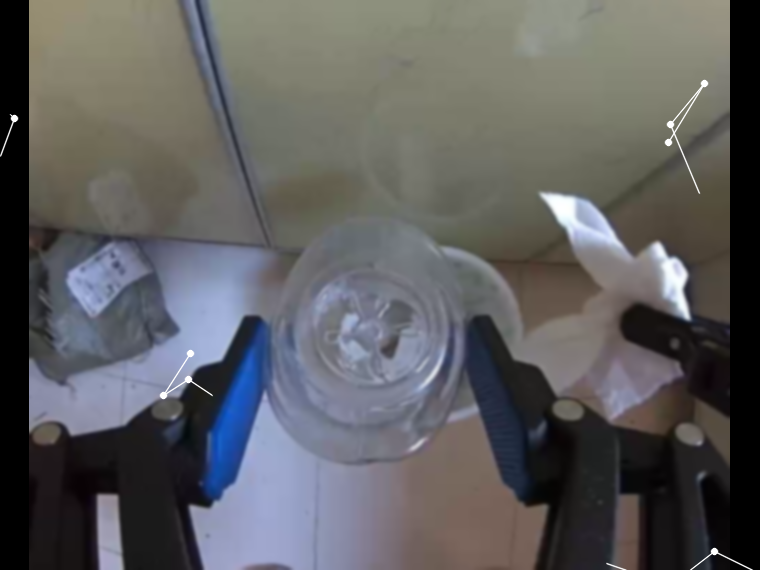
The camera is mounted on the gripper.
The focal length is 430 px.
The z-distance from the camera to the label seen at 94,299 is 19 inches.
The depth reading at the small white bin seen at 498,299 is 18 inches.
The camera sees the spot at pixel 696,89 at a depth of 9 inches.
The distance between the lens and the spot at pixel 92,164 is 14 inches.
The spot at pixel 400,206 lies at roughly 17 inches from the camera.
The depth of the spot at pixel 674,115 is 10 inches.
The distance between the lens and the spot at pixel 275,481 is 20 inches.
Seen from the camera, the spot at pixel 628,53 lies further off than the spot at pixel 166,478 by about 6 inches.
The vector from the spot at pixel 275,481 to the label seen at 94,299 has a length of 13 inches.
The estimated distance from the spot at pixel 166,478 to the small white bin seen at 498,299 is 17 inches.
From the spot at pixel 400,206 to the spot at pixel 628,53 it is 11 inches.
